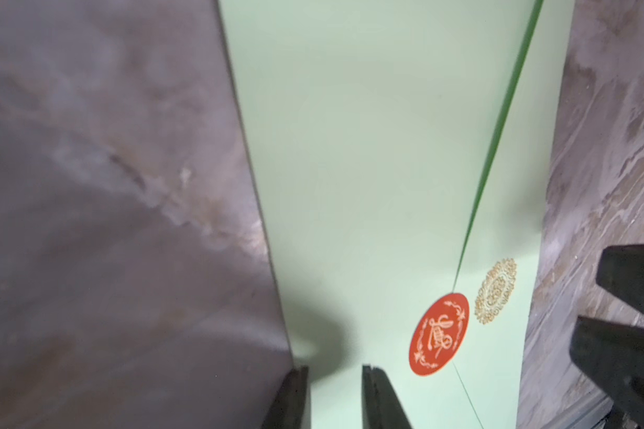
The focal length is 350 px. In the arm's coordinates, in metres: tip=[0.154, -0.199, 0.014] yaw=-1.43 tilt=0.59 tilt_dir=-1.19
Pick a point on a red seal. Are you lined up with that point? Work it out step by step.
Red seal: pixel (439, 334)
Going straight down, the gripper lands at: (328, 370)
Error right in the image ~ 0.045 m
Error up in the image ~ -0.008 m, after correcting for the viewing angle (in raw pixels, the point is above the landing spot)
Image right, in the arm's axes = (cos(yaw), sin(yaw)) = (cos(-1.43), sin(-1.43)) = (0.140, -0.990)
Image up, in the arm's axes = (-sin(yaw), cos(yaw)) = (0.990, 0.140)
Move = error right * image right + error up * image up = 0.045 * (0.140, -0.990) + (-0.008) * (0.990, 0.140) = (-0.002, -0.046) m
Goal = tip + move = (0.154, -0.199) + (-0.002, -0.046) = (0.152, -0.245) m
Length of the move = sqrt((-0.002)**2 + (-0.046)**2) = 0.046 m
Lined up (within 0.02 m)? 0.046 >= 0.02, so no
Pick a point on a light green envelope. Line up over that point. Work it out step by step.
Light green envelope: pixel (383, 35)
Going straight down, the gripper lands at: (328, 370)
Error right in the image ~ 0.015 m
Error up in the image ~ 0.083 m
Image right, in the arm's axes = (cos(yaw), sin(yaw)) = (cos(-1.43), sin(-1.43)) = (0.140, -0.990)
Image up, in the arm's axes = (-sin(yaw), cos(yaw)) = (0.990, 0.140)
Move = error right * image right + error up * image up = 0.015 * (0.140, -0.990) + 0.083 * (0.990, 0.140) = (0.084, -0.003) m
Goal = tip + move = (0.154, -0.199) + (0.084, -0.003) = (0.238, -0.202) m
Length of the move = sqrt(0.084**2 + (-0.003)**2) = 0.084 m
Lined up before the move (within 0.02 m)? 0.084 >= 0.02, so no
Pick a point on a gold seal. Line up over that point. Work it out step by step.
Gold seal: pixel (498, 284)
Going straight down, the gripper lands at: (328, 370)
Error right in the image ~ 0.077 m
Error up in the image ~ -0.001 m
Image right, in the arm's axes = (cos(yaw), sin(yaw)) = (cos(-1.43), sin(-1.43)) = (0.140, -0.990)
Image up, in the arm's axes = (-sin(yaw), cos(yaw)) = (0.990, 0.140)
Move = error right * image right + error up * image up = 0.077 * (0.140, -0.990) + (-0.001) * (0.990, 0.140) = (0.010, -0.076) m
Goal = tip + move = (0.154, -0.199) + (0.010, -0.076) = (0.164, -0.275) m
Length of the move = sqrt(0.010**2 + (-0.076)**2) = 0.077 m
Lined up before the move (within 0.02 m)? 0.077 >= 0.02, so no
